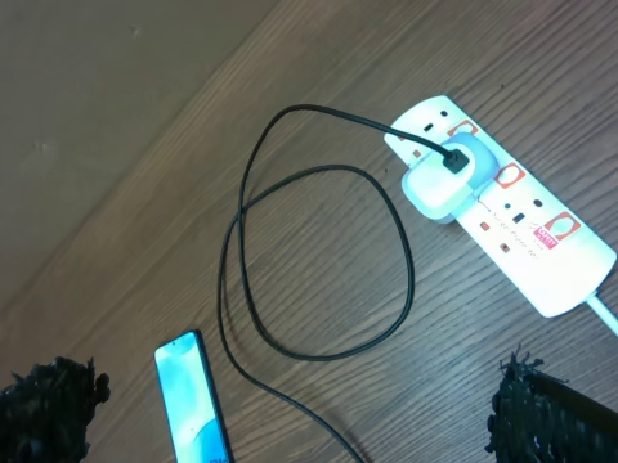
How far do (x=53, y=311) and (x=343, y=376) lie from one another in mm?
499

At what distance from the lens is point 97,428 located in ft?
1.80

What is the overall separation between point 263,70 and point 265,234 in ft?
0.68

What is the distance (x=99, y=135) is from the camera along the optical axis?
543 mm

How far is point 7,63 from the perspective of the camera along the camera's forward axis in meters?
0.42

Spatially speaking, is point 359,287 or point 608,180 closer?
point 608,180

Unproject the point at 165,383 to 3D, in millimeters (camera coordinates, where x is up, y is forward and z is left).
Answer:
(-182, 493, 171)

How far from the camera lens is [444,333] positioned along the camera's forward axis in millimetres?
359

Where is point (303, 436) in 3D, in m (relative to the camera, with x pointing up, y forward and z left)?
(-0.200, 0.406, 0.006)

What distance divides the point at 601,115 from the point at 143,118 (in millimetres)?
509

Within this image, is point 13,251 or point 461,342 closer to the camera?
point 461,342

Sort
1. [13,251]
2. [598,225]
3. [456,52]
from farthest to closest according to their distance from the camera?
[13,251]
[456,52]
[598,225]

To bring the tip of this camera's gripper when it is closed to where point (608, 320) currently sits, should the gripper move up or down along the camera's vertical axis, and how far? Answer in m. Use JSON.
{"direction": "down", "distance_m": 0.029}

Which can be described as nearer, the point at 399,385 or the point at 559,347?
the point at 559,347

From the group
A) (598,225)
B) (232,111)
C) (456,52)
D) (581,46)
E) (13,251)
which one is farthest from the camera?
(13,251)

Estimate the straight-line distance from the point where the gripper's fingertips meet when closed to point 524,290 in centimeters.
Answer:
27.6

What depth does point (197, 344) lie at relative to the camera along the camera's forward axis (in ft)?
1.57

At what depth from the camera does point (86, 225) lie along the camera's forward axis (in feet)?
2.09

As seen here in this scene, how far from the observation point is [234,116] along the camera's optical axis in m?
0.52

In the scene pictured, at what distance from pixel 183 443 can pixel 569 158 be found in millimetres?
476

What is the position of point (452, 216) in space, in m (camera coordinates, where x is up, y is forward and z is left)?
(0.012, 0.335, -0.114)

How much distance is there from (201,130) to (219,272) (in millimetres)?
193

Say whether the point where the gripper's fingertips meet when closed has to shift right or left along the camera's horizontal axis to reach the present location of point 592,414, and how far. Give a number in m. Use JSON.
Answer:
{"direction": "right", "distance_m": 0.049}

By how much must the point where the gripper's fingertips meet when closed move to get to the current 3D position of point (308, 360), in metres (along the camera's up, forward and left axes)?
(-0.094, 0.320, -0.002)

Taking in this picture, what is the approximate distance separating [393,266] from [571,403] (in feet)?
1.05

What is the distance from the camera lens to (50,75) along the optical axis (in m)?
0.45

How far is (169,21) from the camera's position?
0.47 metres
